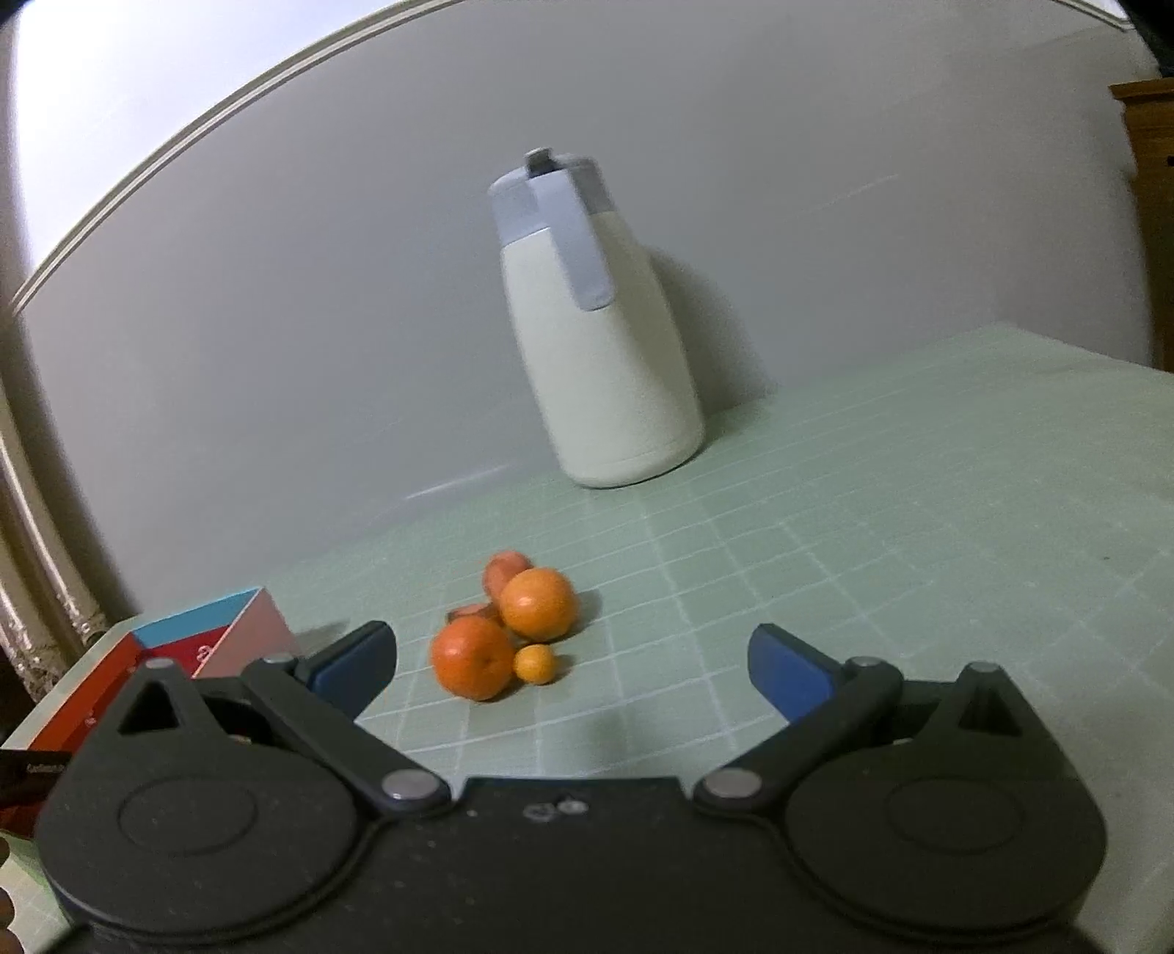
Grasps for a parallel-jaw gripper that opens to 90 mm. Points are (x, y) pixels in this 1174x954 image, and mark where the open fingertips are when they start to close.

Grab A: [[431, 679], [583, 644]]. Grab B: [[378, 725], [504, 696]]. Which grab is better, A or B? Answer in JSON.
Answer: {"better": "A", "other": "slips"}

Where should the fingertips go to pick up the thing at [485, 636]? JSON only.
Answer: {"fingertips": [[432, 692], [572, 649]]}

